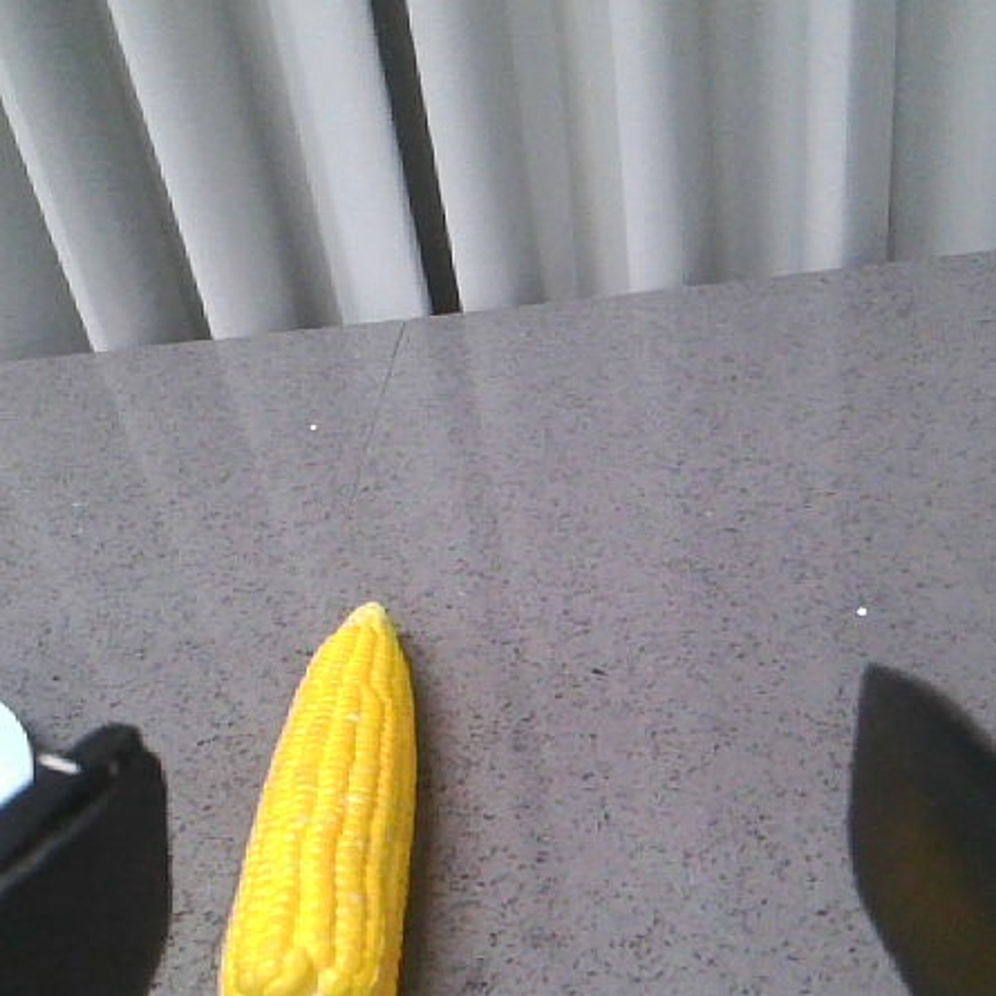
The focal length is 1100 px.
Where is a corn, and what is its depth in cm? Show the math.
Pixel: (330, 844)
Edge pixels: (252, 822), (415, 841)
Size in the image = √((415 − 252)² + (841 − 822)²) = 164 px
True size ≈ 5.0 cm
Depth = focal length × true size / size in the image = 1100 × 5.0 / 164 = 33.5 cm
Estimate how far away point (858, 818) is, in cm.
11.6
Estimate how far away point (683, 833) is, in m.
0.362
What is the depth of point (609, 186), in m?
0.711
